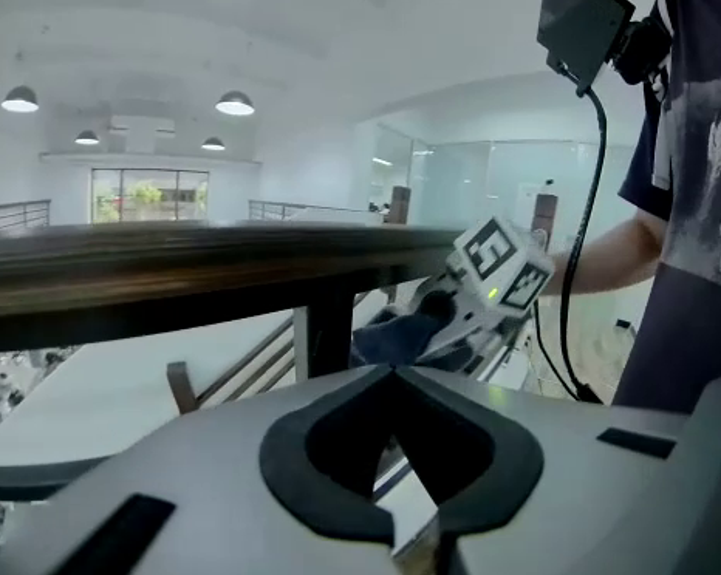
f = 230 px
Question: distance from camera to the point at 406,210?
[1] 0.22 m
[2] 2.21 m
[3] 1.02 m
[4] 0.48 m
Answer: [2]

Question: Estimate how far the point at 269,207 lies from the point at 585,299 in the physical scene.
[1] 2.91 m
[2] 4.25 m
[3] 6.21 m
[4] 9.07 m
Answer: [3]

Question: How far into the scene is the point at 483,118, counting from the camera?
[1] 1.74 m
[2] 2.70 m
[3] 4.21 m
Answer: [2]

Question: What depth does the camera see the point at 235,93 at?
[1] 0.45 m
[2] 0.99 m
[3] 2.14 m
[4] 0.21 m
Answer: [3]

Question: The point at 585,299 — depth?
[1] 1.35 m
[2] 2.33 m
Answer: [2]

Question: Would you say the point at 260,84 or the point at 545,172 is farther from the camera?
[1] the point at 545,172
[2] the point at 260,84
Answer: [2]

